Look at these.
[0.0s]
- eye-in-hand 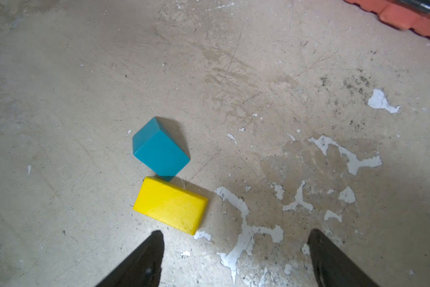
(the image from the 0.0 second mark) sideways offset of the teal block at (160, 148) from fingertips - 63 millimetres left.
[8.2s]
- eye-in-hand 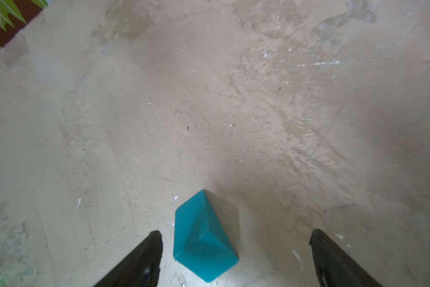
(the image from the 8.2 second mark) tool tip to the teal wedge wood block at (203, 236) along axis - 11 millimetres.
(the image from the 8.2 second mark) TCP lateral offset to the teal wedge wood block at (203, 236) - 19 millimetres left.
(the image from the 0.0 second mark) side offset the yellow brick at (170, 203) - 53 millimetres left.
